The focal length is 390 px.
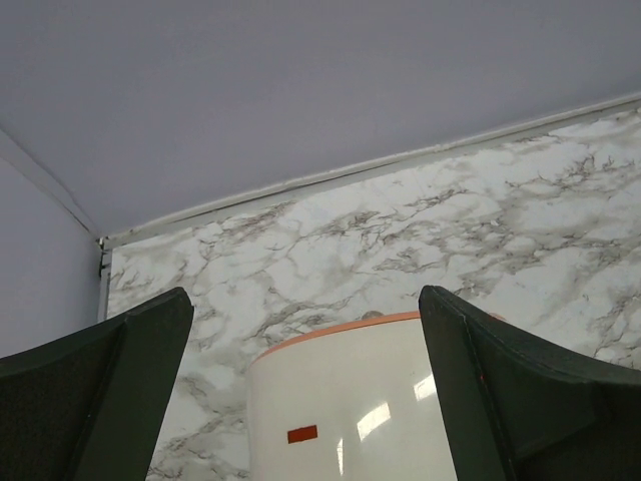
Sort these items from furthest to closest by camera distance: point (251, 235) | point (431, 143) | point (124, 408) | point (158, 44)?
point (431, 143)
point (251, 235)
point (158, 44)
point (124, 408)

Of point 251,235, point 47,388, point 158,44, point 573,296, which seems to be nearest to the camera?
point 47,388

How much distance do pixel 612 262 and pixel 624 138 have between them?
24.5cm

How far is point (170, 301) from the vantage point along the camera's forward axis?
0.130m

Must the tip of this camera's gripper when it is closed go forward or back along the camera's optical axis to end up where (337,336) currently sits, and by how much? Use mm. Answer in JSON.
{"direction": "forward", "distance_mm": 104}

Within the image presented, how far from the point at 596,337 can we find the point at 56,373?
1.825 ft

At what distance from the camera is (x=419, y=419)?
0.223 metres

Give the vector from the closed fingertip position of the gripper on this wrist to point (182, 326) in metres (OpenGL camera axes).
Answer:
(-0.044, -0.010, 0.009)

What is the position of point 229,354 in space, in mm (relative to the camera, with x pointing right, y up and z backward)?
(-125, -144, -521)

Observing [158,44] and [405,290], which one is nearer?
[158,44]

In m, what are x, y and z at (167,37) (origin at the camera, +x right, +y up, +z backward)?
(-0.181, 0.241, -0.451)

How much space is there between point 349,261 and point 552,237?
288mm

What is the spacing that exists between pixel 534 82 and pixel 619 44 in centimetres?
13.1

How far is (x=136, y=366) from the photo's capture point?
0.347 ft

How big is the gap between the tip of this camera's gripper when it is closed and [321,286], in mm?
410

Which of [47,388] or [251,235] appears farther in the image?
[251,235]

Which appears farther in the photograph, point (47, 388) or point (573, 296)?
point (573, 296)

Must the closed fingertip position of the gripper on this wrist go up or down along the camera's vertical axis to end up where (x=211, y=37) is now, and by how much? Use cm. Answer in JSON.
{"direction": "up", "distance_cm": 26.5}

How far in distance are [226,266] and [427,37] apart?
0.428 m

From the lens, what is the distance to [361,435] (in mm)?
223

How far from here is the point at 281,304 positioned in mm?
551

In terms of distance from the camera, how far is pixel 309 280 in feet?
1.854

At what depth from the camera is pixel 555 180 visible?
601 mm

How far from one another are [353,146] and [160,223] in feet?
1.143

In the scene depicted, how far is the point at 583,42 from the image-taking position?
1.912ft

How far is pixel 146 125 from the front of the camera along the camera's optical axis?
0.534 metres

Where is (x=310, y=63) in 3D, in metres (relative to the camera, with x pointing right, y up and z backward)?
(-0.017, 0.240, -0.516)
